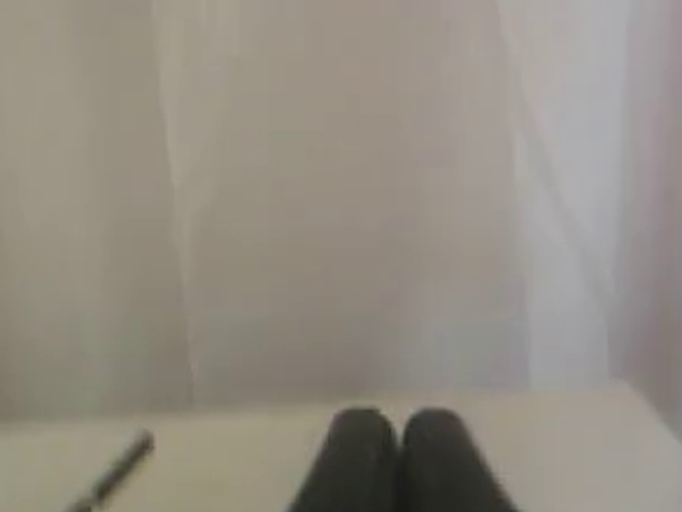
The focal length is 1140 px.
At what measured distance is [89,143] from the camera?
0.774 m

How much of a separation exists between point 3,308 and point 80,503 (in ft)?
0.647

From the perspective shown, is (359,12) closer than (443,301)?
Yes

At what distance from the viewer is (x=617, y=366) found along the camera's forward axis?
0.830 meters

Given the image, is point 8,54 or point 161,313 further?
point 161,313

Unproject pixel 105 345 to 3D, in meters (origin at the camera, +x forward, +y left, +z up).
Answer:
(0.811, 0.164, -0.062)

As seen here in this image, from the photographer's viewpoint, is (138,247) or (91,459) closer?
(91,459)

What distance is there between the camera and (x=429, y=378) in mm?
833

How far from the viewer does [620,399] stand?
2.498 ft

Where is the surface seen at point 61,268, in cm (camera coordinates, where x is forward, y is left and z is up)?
(79.6, 19.1, -0.8)

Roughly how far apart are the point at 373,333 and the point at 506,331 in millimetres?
96

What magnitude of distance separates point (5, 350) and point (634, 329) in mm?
443

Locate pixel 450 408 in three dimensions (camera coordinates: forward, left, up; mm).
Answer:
(756, -72, -100)

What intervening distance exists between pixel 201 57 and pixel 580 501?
37.1cm

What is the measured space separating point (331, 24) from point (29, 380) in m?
0.325

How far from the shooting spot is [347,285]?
812mm

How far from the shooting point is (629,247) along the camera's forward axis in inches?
31.82

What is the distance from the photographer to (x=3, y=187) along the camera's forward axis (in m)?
0.780

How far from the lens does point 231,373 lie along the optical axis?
2.697 ft

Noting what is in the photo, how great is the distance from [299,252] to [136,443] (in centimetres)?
17.1

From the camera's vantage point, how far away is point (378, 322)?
0.820 m
